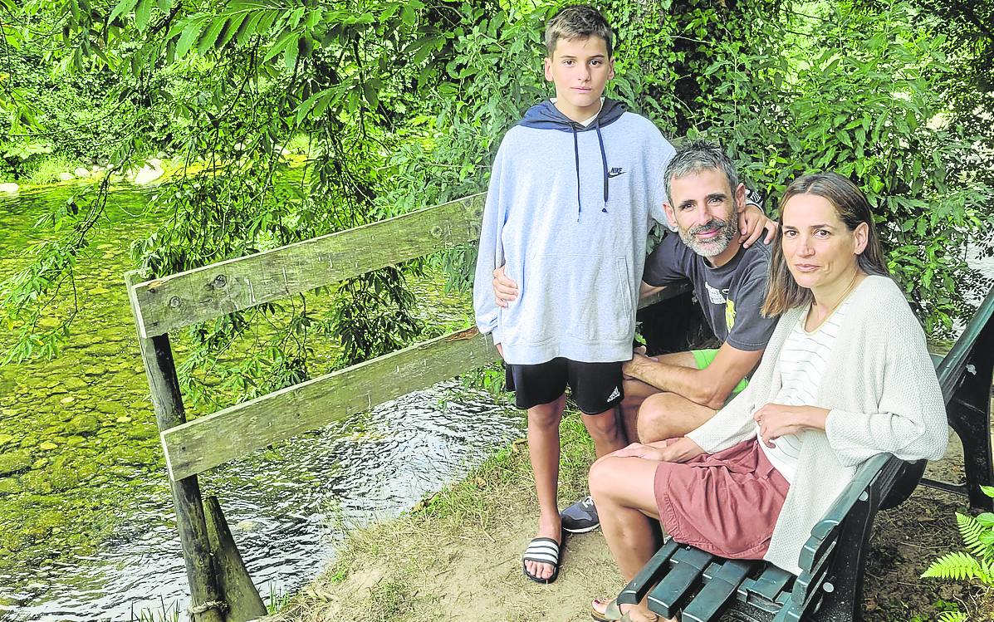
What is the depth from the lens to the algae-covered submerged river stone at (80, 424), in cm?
650.8
